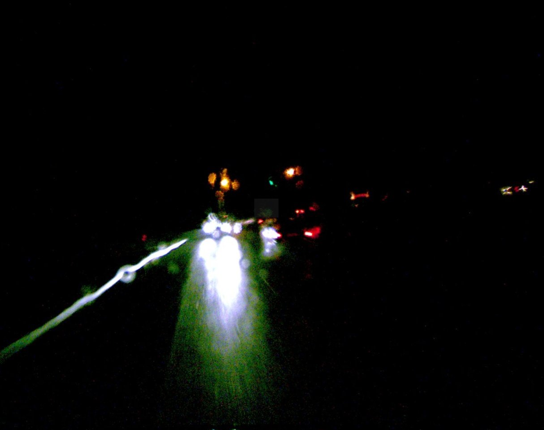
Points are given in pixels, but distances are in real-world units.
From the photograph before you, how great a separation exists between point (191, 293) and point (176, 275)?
284 centimetres

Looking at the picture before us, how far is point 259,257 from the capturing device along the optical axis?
15741 millimetres

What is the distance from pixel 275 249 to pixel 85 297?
35.2 ft

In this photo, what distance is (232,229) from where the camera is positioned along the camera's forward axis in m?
32.6

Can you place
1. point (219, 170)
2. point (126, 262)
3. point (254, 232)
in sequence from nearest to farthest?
point (126, 262), point (254, 232), point (219, 170)

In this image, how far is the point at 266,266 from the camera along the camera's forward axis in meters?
12.9

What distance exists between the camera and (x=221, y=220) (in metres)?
33.0

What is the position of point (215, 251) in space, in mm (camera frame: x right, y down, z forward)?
(-2551, 1662, 18575)

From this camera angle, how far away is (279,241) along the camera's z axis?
1682 cm

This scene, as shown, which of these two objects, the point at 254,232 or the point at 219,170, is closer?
the point at 254,232

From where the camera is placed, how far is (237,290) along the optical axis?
8837mm

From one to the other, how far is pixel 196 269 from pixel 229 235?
61.3ft

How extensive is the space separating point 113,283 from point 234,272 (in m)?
3.54

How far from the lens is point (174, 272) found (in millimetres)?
12437

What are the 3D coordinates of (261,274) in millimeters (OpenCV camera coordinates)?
(-290, 1608, 11194)

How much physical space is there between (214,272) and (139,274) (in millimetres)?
2395

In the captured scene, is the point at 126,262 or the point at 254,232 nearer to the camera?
the point at 126,262

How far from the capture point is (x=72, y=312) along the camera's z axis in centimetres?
658

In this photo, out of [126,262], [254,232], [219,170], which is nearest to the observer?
[126,262]

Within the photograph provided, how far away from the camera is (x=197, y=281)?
10457 millimetres

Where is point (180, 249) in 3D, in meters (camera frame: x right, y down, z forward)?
(-4.67, 1.81, 20.63)

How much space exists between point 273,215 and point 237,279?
34757 mm
